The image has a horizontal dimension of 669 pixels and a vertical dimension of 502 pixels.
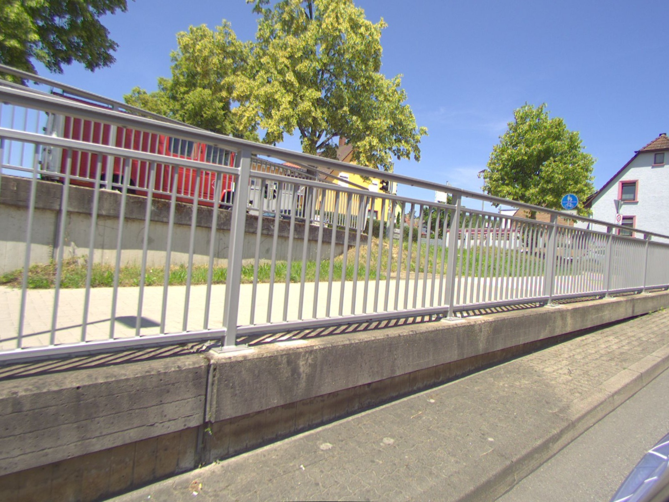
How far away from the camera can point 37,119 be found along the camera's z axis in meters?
5.29

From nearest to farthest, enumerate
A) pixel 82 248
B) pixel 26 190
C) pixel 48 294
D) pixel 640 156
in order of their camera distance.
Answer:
1. pixel 48 294
2. pixel 26 190
3. pixel 82 248
4. pixel 640 156

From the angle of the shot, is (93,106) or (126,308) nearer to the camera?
(93,106)

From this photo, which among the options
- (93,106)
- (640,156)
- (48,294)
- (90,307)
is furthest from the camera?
(640,156)

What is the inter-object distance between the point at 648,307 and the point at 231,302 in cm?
835

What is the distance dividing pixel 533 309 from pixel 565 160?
66.5ft

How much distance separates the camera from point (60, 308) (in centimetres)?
384

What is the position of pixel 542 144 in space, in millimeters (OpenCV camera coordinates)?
(10533, -5203, 21149)

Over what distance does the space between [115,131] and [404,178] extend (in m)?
4.65

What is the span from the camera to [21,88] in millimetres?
1846

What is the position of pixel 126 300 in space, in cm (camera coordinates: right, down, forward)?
(-228, 52, 451)

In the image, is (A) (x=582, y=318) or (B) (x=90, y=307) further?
(A) (x=582, y=318)

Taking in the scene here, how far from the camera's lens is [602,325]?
7009 mm

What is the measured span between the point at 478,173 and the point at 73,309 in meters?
22.4

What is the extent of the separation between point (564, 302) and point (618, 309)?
1.89 m

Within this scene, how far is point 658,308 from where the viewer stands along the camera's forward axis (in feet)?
29.6

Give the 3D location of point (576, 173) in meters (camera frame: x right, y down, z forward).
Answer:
(11.76, -3.61, 20.35)

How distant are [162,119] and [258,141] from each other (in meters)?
0.60

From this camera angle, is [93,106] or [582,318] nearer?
[93,106]

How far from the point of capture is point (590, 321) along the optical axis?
6.29m

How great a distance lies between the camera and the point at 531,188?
20.8 meters

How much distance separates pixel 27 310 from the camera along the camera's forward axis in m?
3.72

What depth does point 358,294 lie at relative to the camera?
6.11 meters
